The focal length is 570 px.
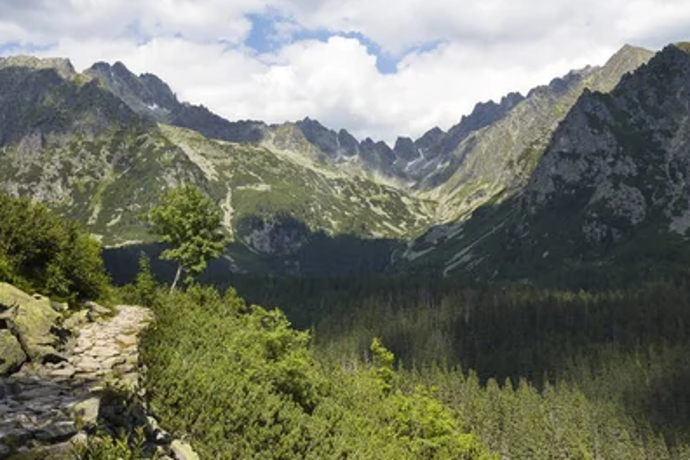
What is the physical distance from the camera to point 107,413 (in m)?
17.4

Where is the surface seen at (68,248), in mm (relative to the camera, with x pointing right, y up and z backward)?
(-17372, -1024, -37214)

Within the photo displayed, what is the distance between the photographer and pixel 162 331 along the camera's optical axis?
29510mm

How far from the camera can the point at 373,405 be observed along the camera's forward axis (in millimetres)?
43162

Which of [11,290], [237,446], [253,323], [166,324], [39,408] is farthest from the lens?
[253,323]

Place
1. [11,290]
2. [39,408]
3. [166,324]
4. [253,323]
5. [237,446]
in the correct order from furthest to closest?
[253,323] → [166,324] → [11,290] → [237,446] → [39,408]

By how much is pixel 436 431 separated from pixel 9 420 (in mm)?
37838

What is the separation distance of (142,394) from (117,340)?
7939mm

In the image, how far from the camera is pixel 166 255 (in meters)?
57.7

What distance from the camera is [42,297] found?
31.1 m

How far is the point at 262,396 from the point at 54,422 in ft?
32.5

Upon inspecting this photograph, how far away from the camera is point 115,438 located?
16893 mm

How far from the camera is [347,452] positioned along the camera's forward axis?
24485 mm

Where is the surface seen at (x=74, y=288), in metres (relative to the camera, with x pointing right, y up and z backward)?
(-17.21, -3.58, -37.80)

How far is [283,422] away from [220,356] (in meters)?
6.02

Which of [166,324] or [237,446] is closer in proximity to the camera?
[237,446]

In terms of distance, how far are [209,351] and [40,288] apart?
12.5m

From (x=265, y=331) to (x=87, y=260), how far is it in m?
14.8

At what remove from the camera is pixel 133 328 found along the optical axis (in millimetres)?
31730

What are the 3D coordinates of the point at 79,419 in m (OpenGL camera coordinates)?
(-6.83, -4.82, -15.60)

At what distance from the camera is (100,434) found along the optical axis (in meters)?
15.7

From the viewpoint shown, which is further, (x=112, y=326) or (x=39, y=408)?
(x=112, y=326)
